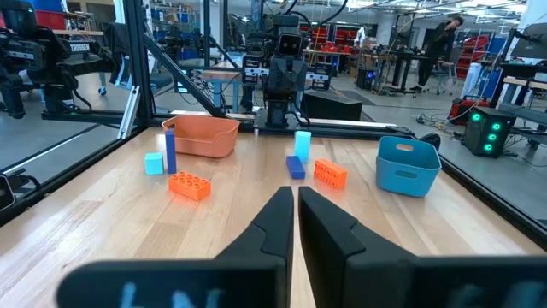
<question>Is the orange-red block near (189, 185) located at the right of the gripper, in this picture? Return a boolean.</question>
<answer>False</answer>
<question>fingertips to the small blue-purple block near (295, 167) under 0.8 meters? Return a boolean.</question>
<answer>True</answer>
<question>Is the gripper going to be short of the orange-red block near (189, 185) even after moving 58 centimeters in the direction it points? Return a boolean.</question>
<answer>False</answer>
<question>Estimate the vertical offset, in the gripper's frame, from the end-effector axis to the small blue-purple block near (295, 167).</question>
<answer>Down: 0.160 meters</answer>
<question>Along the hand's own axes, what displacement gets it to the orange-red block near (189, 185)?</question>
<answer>Left: 0.139 meters, down: 0.143 meters and forward: 0.286 meters</answer>
